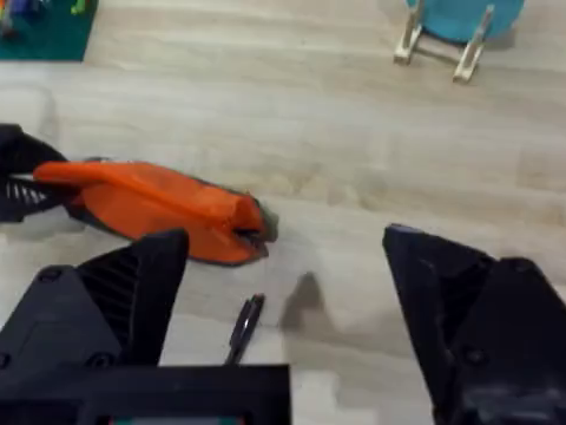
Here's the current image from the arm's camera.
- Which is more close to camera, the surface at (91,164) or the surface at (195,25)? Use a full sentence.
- Weighing the surface at (91,164) against the surface at (195,25) for camera distance, the nearer is the surface at (91,164).
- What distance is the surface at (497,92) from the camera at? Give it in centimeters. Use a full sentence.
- From the viewpoint of this photo, the surface at (497,92) is 45.4 cm away.
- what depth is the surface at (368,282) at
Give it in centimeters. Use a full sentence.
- The picture puts the surface at (368,282) at a depth of 42.1 cm.
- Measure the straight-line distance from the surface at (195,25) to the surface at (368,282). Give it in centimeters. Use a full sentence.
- distance from the surface at (195,25) to the surface at (368,282) is roughly 37.5 cm
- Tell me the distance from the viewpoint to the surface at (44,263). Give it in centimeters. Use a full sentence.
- From where the picture was taken, the surface at (44,263) is about 47.4 cm away.
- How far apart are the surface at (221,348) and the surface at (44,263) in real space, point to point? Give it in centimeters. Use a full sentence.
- The distance separating the surface at (221,348) and the surface at (44,263) is roughly 22.1 cm.
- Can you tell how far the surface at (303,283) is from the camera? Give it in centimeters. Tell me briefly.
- The surface at (303,283) is at a depth of 42.9 cm.
